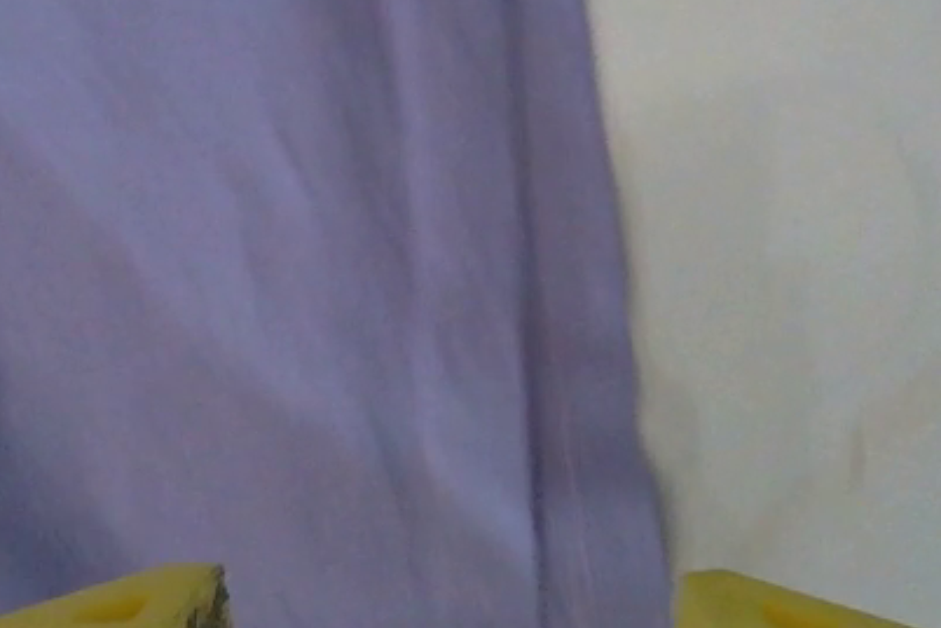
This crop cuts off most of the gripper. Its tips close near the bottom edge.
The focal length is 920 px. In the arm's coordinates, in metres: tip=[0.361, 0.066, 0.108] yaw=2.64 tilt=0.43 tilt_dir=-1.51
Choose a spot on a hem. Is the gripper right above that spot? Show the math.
Hem: at (588, 422)
Going straight down, the gripper lands at: (562, 401)
Gap right in the picture ≈ 0.006 m
Gap up in the picture ≈ -0.004 m
Picture right, in the arm's axes = (cos(yaw), sin(yaw)) = (cos(2.64), sin(2.64)) = (-0.877, 0.481)
Picture up, in the arm's axes = (-sin(yaw), cos(yaw)) = (-0.481, -0.877)
Move = gap right × picture right + gap up × picture up = 0.006 × (-0.877, 0.481) + (-0.004) × (-0.481, -0.877) = (-0.003, 0.006) m
Target = tip + move = (0.361, 0.066) + (-0.003, 0.006) = (0.358, 0.072) m
Length of the move = √((-0.003)² + 0.006²) = 0.007 m
Lined up (within 0.02 m)? 0.007 < 0.02, so yes
